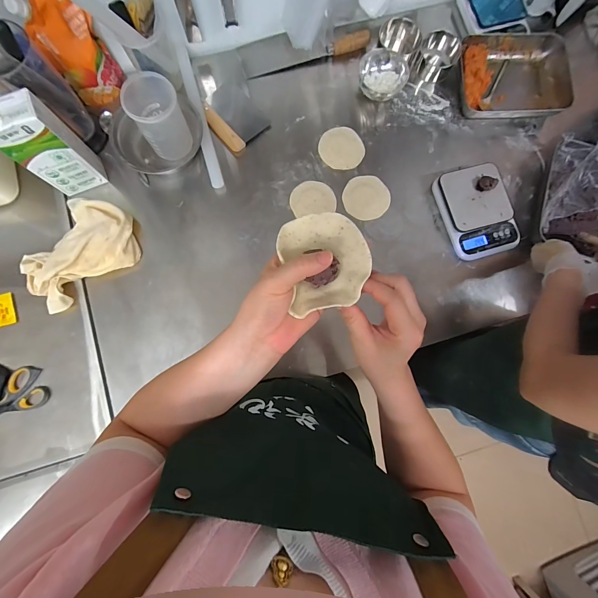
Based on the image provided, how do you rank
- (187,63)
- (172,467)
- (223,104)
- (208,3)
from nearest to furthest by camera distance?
(172,467), (208,3), (187,63), (223,104)

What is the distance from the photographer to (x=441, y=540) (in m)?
0.231

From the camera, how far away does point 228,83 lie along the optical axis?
2.514ft

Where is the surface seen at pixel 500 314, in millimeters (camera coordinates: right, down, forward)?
(423, 33, 632)

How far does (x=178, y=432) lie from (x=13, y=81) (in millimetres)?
600

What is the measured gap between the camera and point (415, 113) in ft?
2.347

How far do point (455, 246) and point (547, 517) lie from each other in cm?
154.7

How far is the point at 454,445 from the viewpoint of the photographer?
1.427 meters

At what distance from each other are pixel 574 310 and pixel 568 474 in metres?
0.291

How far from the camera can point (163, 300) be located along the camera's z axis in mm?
658

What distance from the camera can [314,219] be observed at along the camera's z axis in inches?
11.63

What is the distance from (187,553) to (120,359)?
529mm

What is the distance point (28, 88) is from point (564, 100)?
3.491ft

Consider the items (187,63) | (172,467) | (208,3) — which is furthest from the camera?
(187,63)

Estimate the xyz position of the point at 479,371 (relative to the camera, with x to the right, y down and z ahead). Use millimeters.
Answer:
(354, 143, 593)

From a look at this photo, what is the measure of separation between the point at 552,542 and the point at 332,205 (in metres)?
1.788

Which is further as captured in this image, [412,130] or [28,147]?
[412,130]

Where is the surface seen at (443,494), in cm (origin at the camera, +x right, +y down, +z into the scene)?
(16.4, 22.2, 34.3)

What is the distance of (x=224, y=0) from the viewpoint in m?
0.591

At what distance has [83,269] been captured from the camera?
0.607 metres

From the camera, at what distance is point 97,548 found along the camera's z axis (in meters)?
0.189

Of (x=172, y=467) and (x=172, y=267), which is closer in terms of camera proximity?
(x=172, y=467)

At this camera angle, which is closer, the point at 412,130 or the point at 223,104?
the point at 412,130
